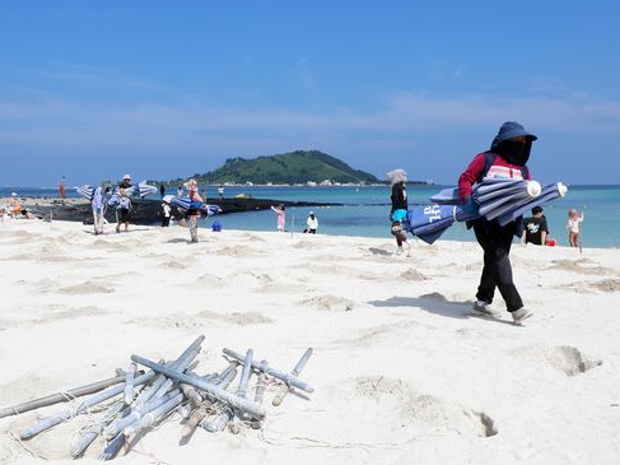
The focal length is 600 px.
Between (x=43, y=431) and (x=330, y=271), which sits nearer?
(x=43, y=431)

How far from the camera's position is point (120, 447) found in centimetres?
341

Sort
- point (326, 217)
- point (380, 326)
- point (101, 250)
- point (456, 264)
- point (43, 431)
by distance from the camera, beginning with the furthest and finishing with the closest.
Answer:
point (326, 217) > point (101, 250) > point (456, 264) > point (380, 326) > point (43, 431)

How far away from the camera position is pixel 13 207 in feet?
95.4

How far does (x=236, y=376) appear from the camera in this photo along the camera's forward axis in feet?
14.8

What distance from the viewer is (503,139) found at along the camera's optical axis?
6.30 meters

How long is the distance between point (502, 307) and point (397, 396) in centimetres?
350

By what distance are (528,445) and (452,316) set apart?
330 centimetres

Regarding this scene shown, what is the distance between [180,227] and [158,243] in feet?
17.7

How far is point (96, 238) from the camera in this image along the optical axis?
17.2 metres

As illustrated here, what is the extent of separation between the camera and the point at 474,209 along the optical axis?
633cm

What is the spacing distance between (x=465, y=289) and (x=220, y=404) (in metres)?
5.57

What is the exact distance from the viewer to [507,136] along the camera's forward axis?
20.6ft

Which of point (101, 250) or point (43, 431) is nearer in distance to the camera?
point (43, 431)

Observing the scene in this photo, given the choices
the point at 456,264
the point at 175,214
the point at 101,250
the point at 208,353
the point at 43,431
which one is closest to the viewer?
the point at 43,431

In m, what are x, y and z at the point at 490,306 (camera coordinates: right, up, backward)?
(2.03, -0.83, -6.83)

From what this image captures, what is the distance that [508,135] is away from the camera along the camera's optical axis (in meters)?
6.28

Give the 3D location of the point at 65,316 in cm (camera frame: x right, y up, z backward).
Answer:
(-277, -95, -665)

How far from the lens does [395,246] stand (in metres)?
15.0

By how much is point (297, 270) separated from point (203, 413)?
6.82 m

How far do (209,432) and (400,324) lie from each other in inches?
114

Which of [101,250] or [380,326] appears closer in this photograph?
[380,326]

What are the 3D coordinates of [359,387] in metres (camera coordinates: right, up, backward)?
(0.35, -1.11, -4.27)
